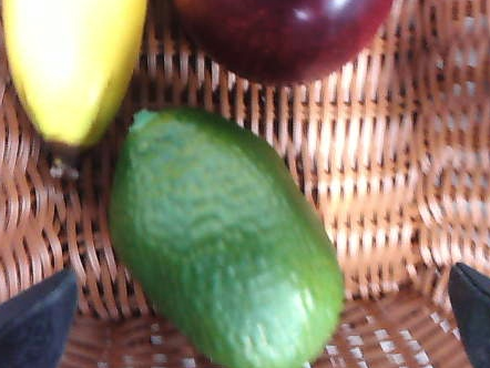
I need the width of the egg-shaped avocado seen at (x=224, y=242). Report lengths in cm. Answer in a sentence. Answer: From the image, the width of the egg-shaped avocado seen at (x=224, y=242) is estimated at 5.3 centimetres.
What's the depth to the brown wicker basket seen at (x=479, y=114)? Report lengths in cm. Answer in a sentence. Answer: The brown wicker basket seen at (x=479, y=114) appears at a camera distance of 16.7 centimetres.
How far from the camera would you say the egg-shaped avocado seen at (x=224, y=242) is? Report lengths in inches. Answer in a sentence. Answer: From the lens, the egg-shaped avocado seen at (x=224, y=242) is about 5.1 inches away.
